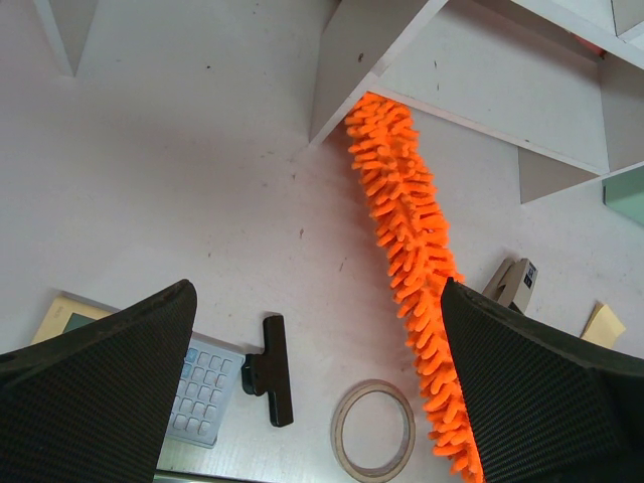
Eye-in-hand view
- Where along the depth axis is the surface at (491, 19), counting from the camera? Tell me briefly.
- Measured from the camera, the surface at (491, 19) is 420 millimeters away.
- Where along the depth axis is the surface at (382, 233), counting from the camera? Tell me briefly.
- Measured from the camera, the surface at (382, 233) is 371 millimeters away.
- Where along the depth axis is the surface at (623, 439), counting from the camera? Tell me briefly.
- Measured from the camera, the surface at (623, 439) is 61 millimeters away.
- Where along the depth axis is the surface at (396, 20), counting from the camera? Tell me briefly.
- Measured from the camera, the surface at (396, 20) is 288 millimeters away.
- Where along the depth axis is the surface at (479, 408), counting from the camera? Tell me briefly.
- Measured from the camera, the surface at (479, 408) is 113 millimeters away.
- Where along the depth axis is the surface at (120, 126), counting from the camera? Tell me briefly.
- Measured from the camera, the surface at (120, 126) is 370 millimeters away.
